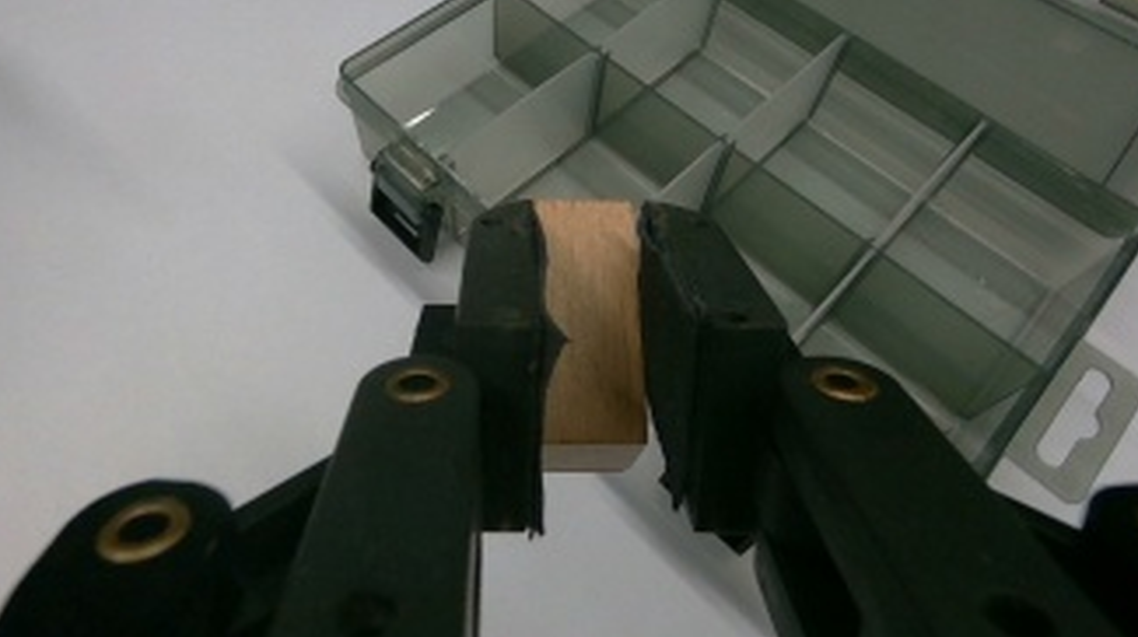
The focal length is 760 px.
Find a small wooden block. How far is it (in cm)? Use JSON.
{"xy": [590, 309], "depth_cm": 9.5}
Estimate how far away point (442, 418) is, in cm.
6.5
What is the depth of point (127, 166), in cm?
25.4
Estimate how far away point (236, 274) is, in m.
0.233
